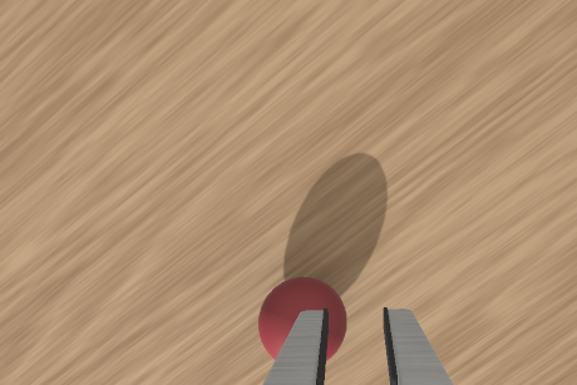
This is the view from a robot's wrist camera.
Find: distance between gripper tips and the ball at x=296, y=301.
Looks like 9.9 cm.
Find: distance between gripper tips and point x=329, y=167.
Looks like 11.9 cm.
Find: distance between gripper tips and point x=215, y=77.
Looks like 14.1 cm.
